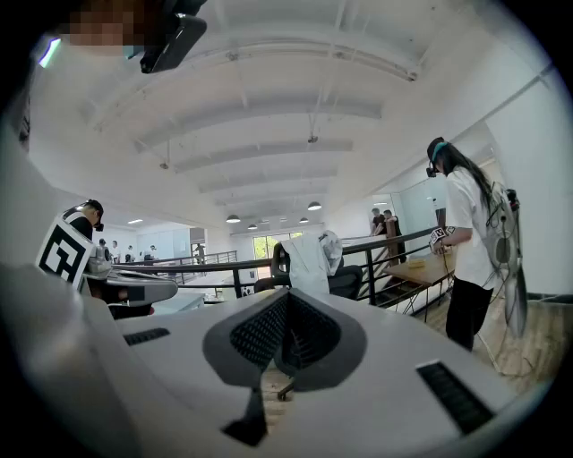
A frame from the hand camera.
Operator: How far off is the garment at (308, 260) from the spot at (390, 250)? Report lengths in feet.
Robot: approximately 12.7 ft
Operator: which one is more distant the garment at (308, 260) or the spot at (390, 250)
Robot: the spot at (390, 250)
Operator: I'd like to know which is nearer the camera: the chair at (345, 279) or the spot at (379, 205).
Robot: the chair at (345, 279)
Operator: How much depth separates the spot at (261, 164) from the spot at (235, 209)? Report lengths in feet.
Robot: approximately 8.0 ft
